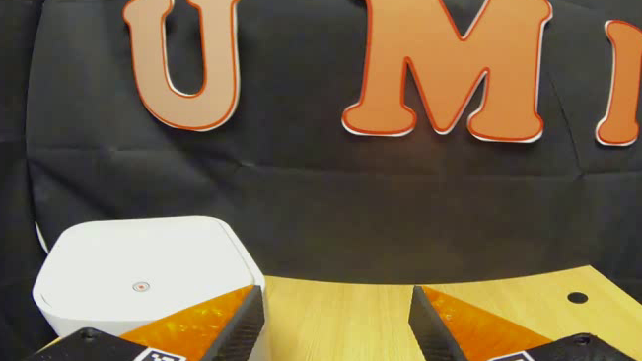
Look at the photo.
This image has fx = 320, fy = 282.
Input: Tell me the distance from the viewpoint to the bin @ 144,283. (Unit: mm) Roughly is fine. Answer in JSON.
Output: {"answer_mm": 239}
Input: Tell me the distance from the viewpoint to the point at 459,98. (Unit: mm) Roughly is fine. Answer in JSON.
Output: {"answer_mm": 490}
Input: Tell me the distance from the viewpoint to the point at 229,65. (Unit: mm) Roughly is fine. Answer in JSON.
Output: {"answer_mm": 520}
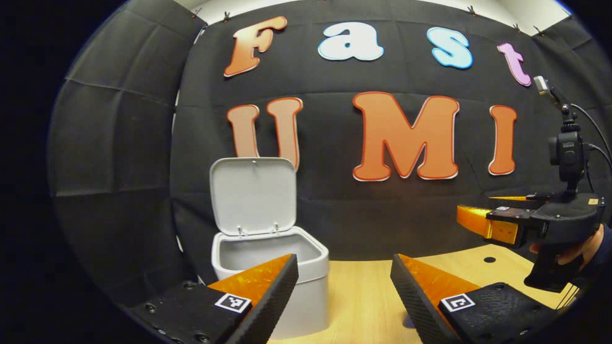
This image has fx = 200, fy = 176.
Input: Tell me the distance from the viewpoint to the white desktop bin @ 307,302. (Unit: mm) Roughly is fine. Answer in JSON.
Output: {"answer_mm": 335}
Input: Tell me the distance from the viewpoint to the wooden table @ 366,307. (Unit: mm) Roughly is fine. Answer in JSON.
Output: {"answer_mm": 467}
Input: Tell me the distance from the viewpoint to the point at 349,112. (Unit: mm) Roughly is fine. Answer in JSON.
Output: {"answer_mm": 631}
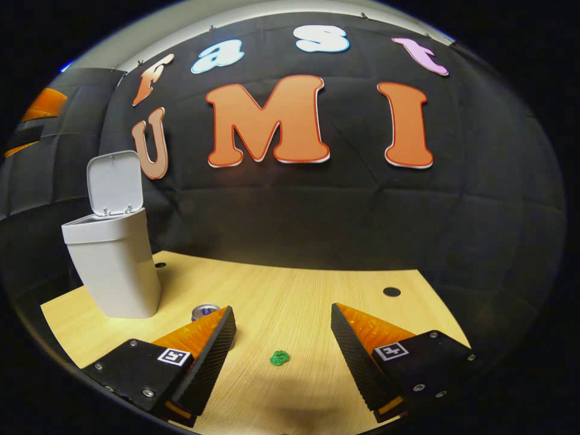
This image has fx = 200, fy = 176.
Input: Tell me the distance from the viewpoint to the green paper ball @ 279,357. (Unit: mm) Roughly is fine. Answer in JSON.
Output: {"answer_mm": 254}
Input: Tell me the distance from the viewpoint to the point at 365,171. (Unit: mm) Roughly is fine. Answer in JSON.
Output: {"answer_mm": 461}
Input: Tell me the distance from the viewpoint to the point at 252,93. (Unit: mm) Roughly is fine. Answer in JSON.
Output: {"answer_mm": 435}
